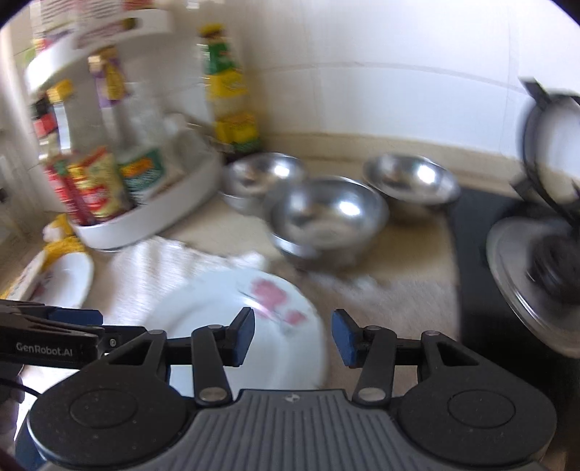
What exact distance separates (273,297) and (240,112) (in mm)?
315

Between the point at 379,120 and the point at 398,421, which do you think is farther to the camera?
the point at 379,120

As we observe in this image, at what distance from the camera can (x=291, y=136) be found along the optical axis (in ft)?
1.48

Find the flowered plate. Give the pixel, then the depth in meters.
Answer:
(272, 344), 0.193 meters

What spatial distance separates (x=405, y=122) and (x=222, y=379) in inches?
17.33

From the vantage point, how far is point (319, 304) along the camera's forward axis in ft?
0.77

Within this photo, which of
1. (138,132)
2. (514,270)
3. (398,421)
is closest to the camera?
(398,421)

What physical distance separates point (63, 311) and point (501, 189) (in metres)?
0.59

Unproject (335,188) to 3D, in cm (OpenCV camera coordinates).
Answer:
(4.8, -6.5, 27.6)

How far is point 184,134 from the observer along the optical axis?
432 mm

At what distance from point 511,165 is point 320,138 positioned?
1.115 ft

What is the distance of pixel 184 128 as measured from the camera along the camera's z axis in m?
0.44

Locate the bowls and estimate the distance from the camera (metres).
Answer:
(326,217), 0.275 metres

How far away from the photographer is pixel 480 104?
0.29 metres

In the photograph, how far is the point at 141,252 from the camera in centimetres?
32.3

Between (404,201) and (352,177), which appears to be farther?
(352,177)

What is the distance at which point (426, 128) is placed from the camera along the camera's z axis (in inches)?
14.28

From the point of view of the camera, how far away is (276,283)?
0.23 m

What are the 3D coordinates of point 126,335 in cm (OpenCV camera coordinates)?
(-11.0, 5.7, 15.2)
